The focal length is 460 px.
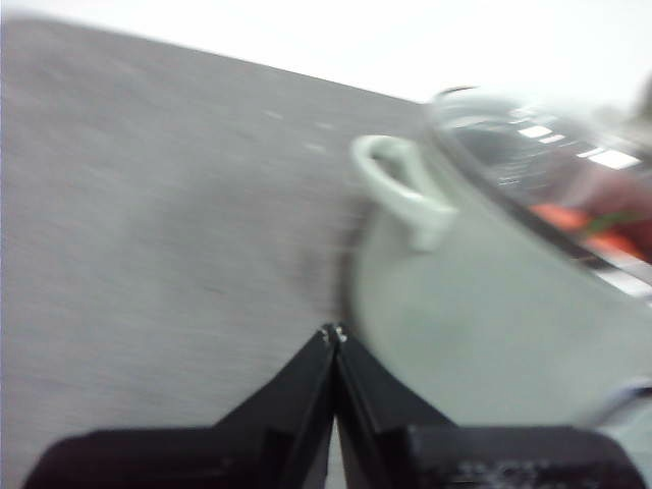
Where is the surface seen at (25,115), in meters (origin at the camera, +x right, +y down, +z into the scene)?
(-0.267, -0.112, 0.402)

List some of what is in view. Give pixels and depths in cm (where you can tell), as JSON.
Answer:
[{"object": "steamer", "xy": [489, 317], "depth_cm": 19.6}, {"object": "pumpkin", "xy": [595, 230]}]

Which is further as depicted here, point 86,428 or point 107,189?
point 107,189

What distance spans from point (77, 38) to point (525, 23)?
0.657 meters

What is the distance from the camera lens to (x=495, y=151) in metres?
0.330

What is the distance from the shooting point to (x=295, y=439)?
0.250 feet

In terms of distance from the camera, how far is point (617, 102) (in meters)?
0.841

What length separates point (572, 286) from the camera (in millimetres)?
170

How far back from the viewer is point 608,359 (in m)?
0.171

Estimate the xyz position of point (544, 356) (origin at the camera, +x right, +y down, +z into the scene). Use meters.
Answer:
(0.084, 0.044, 0.185)

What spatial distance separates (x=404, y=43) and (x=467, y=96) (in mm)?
498

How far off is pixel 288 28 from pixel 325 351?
2.266 ft

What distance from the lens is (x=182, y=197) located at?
0.367 m

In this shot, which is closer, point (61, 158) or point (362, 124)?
point (61, 158)

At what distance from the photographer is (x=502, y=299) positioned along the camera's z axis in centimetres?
19.0

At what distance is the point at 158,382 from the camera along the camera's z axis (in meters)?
0.232

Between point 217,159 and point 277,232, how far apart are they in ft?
0.388
